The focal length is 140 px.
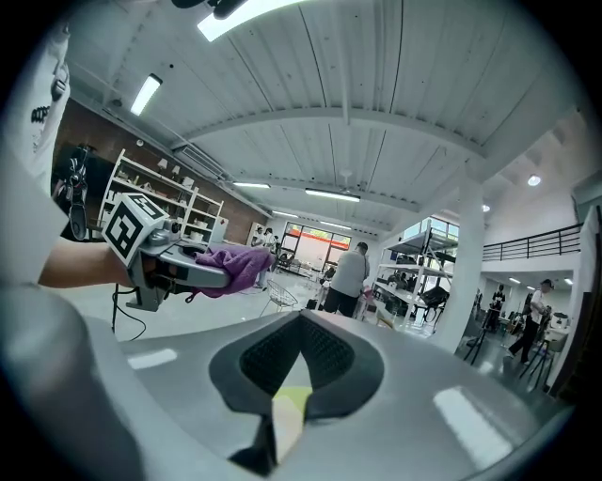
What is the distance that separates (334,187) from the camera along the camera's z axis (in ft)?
10.003

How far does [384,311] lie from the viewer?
2.009m

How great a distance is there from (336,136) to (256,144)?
1.460 meters

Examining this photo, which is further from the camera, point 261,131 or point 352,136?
point 261,131

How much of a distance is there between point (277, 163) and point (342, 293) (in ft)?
9.080

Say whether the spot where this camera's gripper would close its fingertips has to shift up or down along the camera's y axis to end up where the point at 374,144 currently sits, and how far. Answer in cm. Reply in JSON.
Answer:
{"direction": "up", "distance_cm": 135.0}

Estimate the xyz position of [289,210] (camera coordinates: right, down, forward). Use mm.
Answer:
(-434, -1042, 4807)

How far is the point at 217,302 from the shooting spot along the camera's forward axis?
80.75 inches

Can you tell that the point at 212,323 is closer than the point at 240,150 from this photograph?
Yes

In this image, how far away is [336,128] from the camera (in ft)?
4.982

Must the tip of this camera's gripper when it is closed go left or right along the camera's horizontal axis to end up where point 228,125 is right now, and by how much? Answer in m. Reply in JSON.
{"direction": "left", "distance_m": 1.115}

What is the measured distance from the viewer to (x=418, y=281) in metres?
1.291

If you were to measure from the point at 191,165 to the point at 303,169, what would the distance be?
314.2 cm

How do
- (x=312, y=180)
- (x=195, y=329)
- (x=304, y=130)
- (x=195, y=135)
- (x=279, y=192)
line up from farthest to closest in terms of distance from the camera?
(x=279, y=192)
(x=312, y=180)
(x=195, y=135)
(x=304, y=130)
(x=195, y=329)

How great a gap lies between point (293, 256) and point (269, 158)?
3.111 meters

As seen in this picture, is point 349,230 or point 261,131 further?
point 349,230

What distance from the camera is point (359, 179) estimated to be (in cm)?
250.2

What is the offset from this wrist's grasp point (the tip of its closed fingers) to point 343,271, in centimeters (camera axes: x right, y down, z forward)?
(61.7, 38.4, 189.2)

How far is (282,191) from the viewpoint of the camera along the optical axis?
4.039 m

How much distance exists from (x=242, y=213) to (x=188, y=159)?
275.5 centimetres

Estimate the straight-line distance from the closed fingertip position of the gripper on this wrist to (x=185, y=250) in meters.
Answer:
0.205

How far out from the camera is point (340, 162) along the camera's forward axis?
2.185 m

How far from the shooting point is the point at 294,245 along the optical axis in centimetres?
476.4

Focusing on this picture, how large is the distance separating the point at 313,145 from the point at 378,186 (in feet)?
4.863

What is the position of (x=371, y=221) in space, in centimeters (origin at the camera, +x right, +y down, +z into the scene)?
(220.8, -63.6, 424.9)

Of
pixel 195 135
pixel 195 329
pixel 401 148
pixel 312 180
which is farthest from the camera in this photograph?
pixel 312 180

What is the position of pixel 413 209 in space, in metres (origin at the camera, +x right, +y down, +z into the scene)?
(2.356, -0.680, 2.516)
